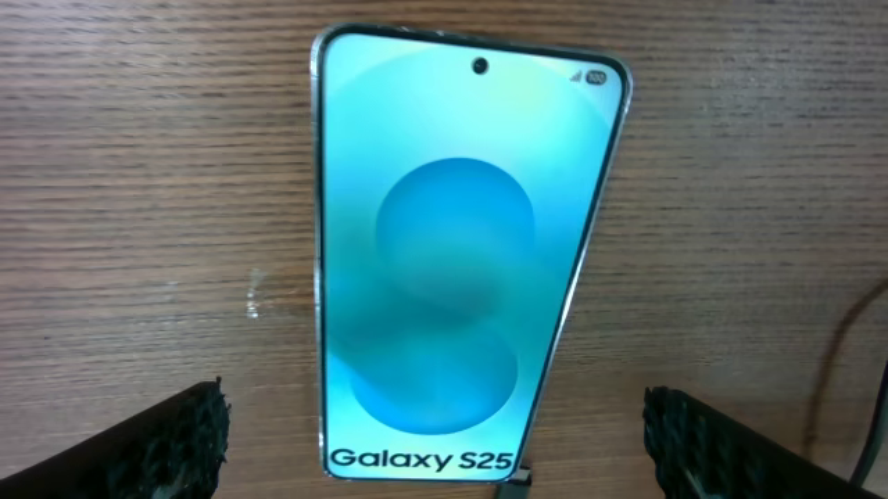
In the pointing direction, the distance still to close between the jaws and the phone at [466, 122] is 3.4 centimeters.
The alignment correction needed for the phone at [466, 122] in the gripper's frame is 0.6 centimeters to the right and 5.3 centimeters up.
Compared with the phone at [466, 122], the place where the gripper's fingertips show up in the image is lower.
